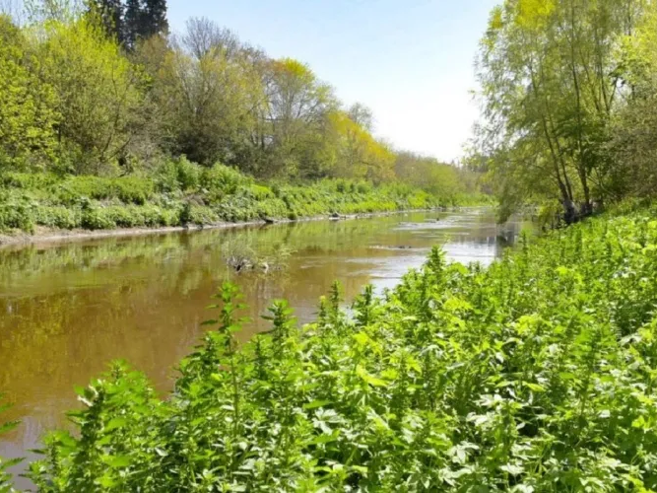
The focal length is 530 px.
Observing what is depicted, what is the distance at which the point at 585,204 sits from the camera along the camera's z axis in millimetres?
21070

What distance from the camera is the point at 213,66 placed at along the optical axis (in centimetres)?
3703

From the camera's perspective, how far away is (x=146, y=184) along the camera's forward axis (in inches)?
1032

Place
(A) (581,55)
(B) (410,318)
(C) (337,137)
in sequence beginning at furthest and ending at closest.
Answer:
(C) (337,137), (A) (581,55), (B) (410,318)

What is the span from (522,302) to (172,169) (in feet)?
88.1

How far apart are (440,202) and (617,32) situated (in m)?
49.3

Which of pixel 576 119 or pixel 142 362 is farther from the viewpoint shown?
pixel 576 119

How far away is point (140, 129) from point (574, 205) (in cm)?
2289

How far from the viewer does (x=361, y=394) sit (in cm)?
272

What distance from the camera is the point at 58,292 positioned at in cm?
1124

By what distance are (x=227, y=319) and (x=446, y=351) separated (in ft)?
5.29

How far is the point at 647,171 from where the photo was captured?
14956 mm

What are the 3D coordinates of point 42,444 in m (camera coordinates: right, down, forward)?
(-2.53, 1.75, 4.66)

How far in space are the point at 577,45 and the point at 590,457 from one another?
21.1m

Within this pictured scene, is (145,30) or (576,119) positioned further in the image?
(145,30)

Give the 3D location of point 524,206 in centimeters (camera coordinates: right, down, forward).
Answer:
(908, -185, 2477)

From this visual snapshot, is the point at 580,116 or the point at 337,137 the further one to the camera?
the point at 337,137

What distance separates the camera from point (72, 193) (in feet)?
73.2

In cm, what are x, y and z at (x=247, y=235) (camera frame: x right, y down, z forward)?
(-373, -52, 2447)

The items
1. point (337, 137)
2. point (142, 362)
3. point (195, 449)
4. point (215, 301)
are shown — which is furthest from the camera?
point (337, 137)

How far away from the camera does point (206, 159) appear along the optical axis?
125 feet

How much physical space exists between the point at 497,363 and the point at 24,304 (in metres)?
9.48

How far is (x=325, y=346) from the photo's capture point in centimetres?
374
